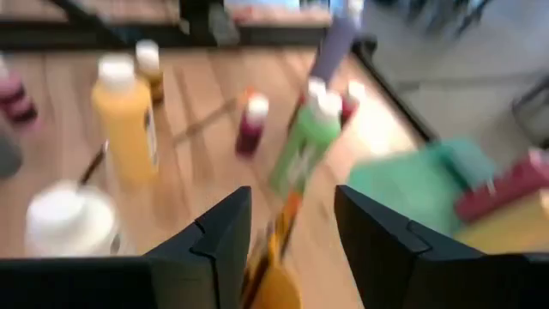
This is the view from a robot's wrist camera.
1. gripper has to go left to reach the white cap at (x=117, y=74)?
yep
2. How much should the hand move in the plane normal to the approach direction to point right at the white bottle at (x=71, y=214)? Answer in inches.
left: 5.0 in and down: 1.3 in
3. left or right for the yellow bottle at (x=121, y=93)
left
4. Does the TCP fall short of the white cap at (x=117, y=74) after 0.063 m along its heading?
yep
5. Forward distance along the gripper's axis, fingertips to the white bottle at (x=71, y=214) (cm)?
approximately 4.0 cm
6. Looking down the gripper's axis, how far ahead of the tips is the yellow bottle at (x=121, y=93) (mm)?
approximately 153 mm
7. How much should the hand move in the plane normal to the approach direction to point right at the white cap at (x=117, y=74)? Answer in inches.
left: 5.6 in and up: 1.4 in
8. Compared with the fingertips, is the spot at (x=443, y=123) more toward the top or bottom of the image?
top
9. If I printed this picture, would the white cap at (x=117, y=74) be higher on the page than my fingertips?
yep
